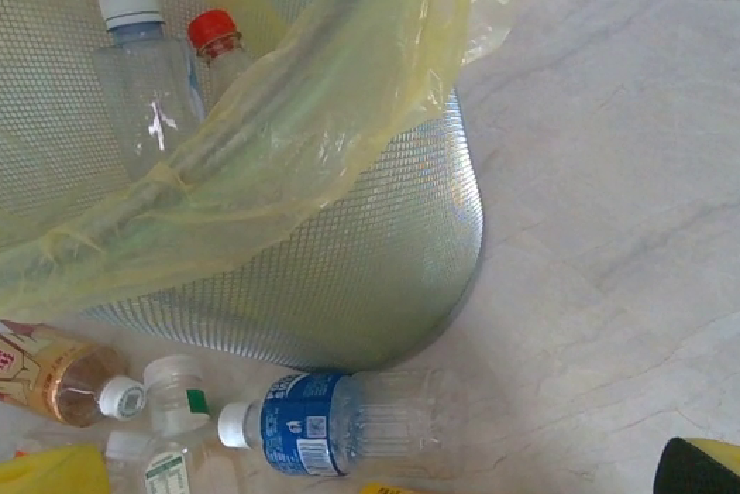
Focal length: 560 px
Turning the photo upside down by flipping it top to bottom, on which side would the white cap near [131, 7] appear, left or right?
left
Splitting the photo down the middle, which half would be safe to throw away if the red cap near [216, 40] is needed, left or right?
right
